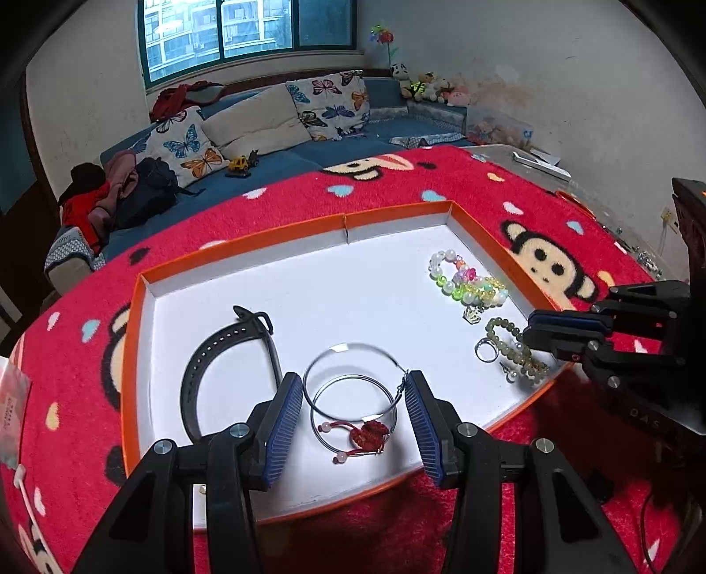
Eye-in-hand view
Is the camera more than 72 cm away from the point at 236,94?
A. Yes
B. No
A. Yes

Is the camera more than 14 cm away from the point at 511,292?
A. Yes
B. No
A. Yes

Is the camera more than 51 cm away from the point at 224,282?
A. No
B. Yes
A. No

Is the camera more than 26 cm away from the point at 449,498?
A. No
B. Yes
A. No

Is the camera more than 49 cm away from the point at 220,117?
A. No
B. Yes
B. Yes

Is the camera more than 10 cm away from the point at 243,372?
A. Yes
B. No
A. Yes

